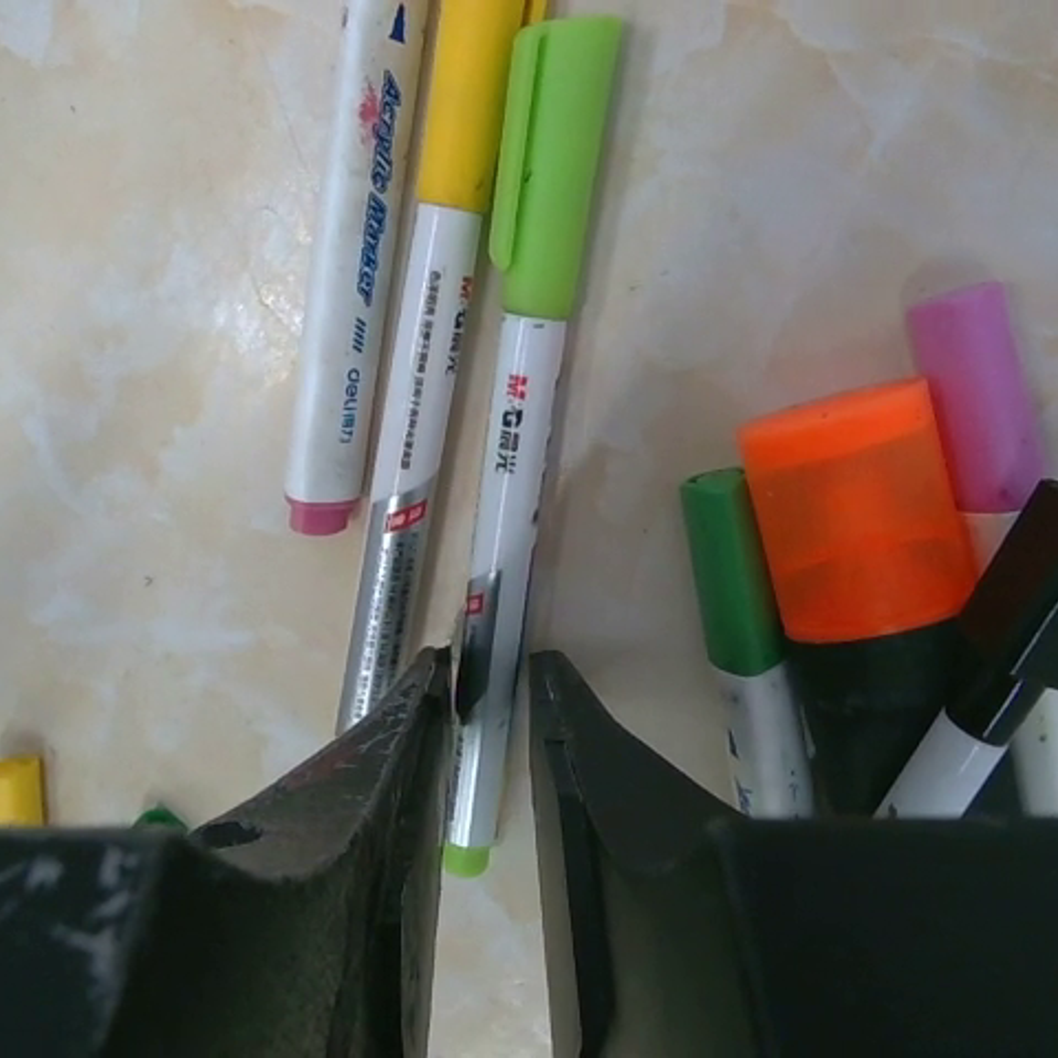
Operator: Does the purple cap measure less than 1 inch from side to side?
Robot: Yep.
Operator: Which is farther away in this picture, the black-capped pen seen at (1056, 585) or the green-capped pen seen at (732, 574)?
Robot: The green-capped pen.
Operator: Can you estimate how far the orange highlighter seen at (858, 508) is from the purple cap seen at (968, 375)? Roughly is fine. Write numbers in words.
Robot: One inch.
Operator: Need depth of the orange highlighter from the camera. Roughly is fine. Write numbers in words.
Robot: Five inches.
